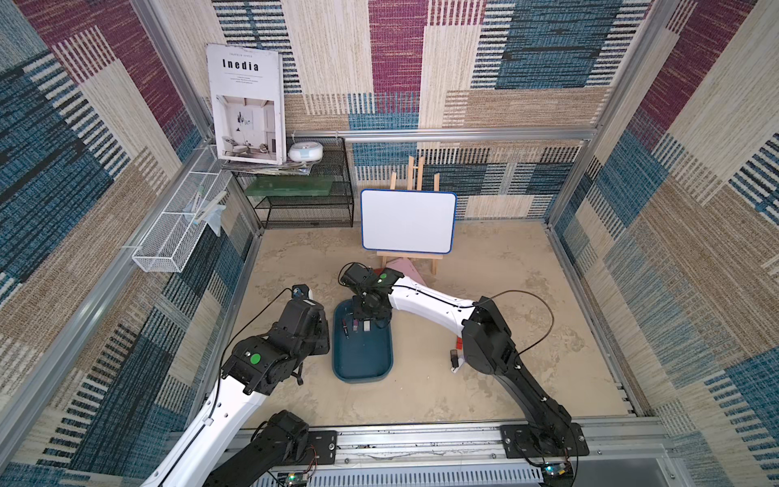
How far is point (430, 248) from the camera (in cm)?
101.2
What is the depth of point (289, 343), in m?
0.513
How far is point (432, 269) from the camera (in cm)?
107.1
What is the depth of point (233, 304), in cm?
107.0
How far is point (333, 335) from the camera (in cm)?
87.4
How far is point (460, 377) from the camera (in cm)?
85.8
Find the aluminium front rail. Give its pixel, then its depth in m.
(398, 457), 0.738 m
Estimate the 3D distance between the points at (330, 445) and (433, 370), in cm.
32.2
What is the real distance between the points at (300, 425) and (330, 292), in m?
0.436
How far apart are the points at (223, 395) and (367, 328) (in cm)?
52.9
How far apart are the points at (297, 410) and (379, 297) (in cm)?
41.4
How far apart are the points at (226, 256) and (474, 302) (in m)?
0.865
